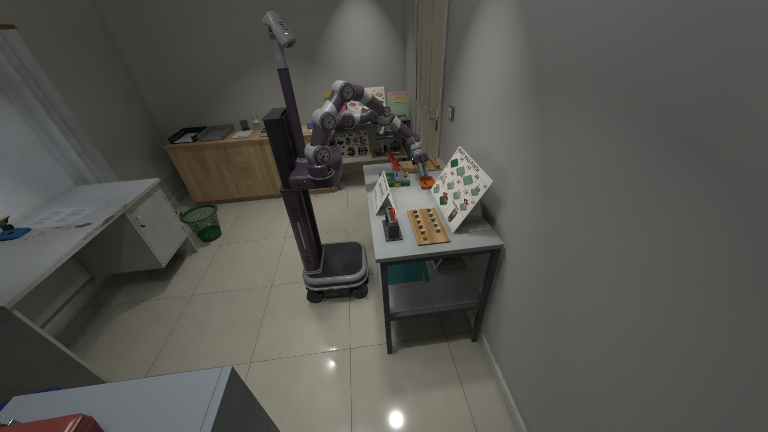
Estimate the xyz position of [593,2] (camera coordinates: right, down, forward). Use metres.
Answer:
(0.522, -0.531, 0.681)

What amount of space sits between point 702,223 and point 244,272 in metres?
2.529

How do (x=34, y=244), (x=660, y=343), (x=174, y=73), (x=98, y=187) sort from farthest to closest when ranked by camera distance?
(x=174, y=73) > (x=98, y=187) > (x=34, y=244) > (x=660, y=343)

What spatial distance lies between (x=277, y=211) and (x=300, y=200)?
1599 mm

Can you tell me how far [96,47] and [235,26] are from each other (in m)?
1.178

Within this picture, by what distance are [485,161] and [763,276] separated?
99.6 cm

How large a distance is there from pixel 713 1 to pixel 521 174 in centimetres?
63.7

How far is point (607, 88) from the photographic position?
669 mm

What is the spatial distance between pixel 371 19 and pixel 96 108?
258.9cm

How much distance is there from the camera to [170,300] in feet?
6.799

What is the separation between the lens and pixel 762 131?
1.384 feet

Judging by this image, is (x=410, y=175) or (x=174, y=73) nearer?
(x=410, y=175)

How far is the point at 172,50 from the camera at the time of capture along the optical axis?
2.677 metres

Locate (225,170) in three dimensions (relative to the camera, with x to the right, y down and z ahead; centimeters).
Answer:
(-171.1, -49.1, 295.5)

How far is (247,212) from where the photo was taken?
9.934ft

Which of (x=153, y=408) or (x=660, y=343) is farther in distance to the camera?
(x=660, y=343)

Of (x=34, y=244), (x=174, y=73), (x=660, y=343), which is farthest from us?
(x=174, y=73)

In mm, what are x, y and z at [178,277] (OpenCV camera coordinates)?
(-1700, 509, 2265)

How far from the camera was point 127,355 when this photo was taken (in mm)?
1729

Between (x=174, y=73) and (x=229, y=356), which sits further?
(x=174, y=73)

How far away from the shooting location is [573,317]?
0.869 m

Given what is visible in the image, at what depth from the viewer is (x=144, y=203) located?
196.0 cm

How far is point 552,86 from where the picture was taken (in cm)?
85.1
